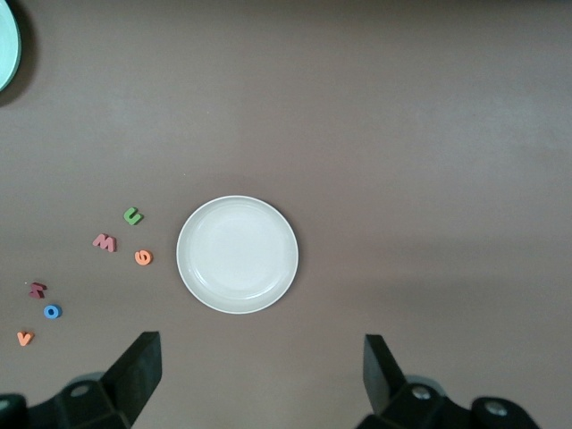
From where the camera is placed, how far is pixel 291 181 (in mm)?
571

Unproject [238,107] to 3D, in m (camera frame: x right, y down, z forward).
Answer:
(-0.080, -0.174, 0.555)

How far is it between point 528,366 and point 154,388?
70.3 cm

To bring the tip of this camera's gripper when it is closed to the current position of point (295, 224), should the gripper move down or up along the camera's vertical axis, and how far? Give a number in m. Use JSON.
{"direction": "up", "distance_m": 0.045}

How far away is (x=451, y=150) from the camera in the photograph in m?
0.561

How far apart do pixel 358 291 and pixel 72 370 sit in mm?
536

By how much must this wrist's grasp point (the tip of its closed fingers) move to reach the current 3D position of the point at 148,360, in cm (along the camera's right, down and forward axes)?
(-4.5, -0.2, -2.7)

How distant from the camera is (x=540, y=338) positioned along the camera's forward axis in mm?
603

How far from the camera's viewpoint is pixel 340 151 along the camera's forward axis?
56.4cm

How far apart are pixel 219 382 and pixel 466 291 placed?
46.5 cm

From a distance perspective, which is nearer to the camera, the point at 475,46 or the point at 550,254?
the point at 475,46

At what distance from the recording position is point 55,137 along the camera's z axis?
56.5 centimetres

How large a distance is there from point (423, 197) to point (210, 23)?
0.440m

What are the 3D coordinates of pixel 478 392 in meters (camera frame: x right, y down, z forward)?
(0.343, 0.319, 0.617)

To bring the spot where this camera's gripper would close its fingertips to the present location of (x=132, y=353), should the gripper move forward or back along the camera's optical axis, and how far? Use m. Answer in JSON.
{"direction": "back", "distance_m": 0.036}

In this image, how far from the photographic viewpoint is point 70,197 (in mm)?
579

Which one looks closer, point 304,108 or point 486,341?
point 304,108

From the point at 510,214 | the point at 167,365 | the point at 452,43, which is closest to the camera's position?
the point at 452,43

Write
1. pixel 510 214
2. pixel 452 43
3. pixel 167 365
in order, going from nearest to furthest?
pixel 452 43
pixel 510 214
pixel 167 365

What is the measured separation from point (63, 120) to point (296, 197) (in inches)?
15.87

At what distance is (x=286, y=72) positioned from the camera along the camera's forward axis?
0.547 meters

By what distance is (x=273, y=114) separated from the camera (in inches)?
21.91

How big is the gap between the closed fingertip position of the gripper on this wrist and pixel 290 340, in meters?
0.474

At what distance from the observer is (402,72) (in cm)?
54.5

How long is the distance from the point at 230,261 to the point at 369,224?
24.3 centimetres

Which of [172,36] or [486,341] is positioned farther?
[486,341]

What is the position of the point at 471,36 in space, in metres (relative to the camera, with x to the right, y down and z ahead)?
(0.287, -0.282, 0.537)
